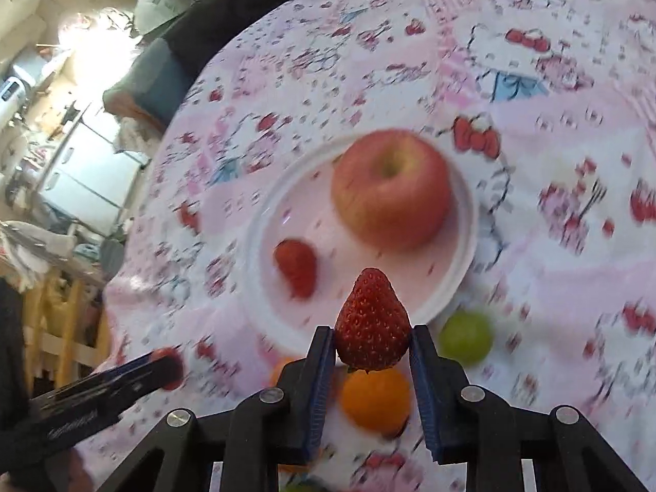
Query: If the picture were flipped upside down, would the apple be above the green fruit at <466, 339>?
A. no
B. yes
Result: A
Query: In this photo, which way should my eyes move to go from the green fruit at <466, 339> to the red fruit at <294, 257>, right or left?
A. right
B. left
Result: B
Query: Reading the image line by line, starting at the top like a page of text, which of the red fruit at <294, 257> or the green fruit at <466, 339> comes later?
A. the green fruit
B. the red fruit
Result: A
